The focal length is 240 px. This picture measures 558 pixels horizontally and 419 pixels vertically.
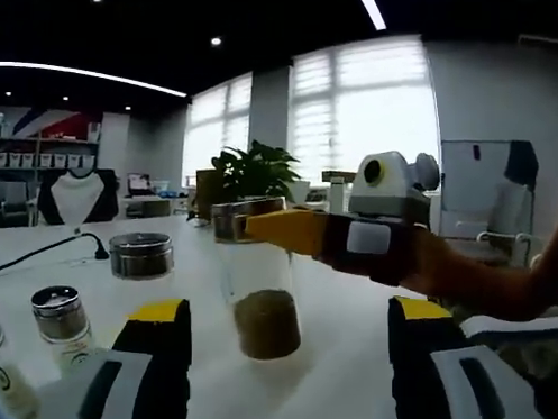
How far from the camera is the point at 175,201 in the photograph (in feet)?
9.71

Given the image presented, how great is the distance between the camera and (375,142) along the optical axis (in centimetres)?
218.7

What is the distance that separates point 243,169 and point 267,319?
0.86m

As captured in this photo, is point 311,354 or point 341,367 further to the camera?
point 311,354

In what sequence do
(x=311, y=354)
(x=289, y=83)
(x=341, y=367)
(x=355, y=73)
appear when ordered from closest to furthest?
(x=341, y=367), (x=311, y=354), (x=355, y=73), (x=289, y=83)

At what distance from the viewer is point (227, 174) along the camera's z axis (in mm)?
1018

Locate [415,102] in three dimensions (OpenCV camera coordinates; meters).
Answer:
(1.356, -1.053, 1.886)

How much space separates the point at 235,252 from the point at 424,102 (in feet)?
8.10

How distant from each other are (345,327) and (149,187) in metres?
3.38

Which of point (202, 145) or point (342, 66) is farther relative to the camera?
point (202, 145)

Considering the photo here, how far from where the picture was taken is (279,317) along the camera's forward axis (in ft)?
0.50

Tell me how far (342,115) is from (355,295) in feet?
7.89

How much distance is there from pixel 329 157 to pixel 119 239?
2500 millimetres

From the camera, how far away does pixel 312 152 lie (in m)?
2.60

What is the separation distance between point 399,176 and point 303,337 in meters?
0.19

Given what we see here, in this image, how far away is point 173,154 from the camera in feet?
13.90

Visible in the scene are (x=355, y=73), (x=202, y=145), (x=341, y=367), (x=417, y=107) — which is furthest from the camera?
(x=202, y=145)

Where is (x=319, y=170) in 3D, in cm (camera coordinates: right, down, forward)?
(44.8, -43.5, 257.0)

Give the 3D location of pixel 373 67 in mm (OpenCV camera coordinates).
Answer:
(1019, -1543, 2096)

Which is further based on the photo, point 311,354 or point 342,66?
point 342,66

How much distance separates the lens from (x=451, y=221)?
1.54 m

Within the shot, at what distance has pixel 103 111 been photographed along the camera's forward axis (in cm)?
366.9

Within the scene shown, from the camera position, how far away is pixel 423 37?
164.3 centimetres
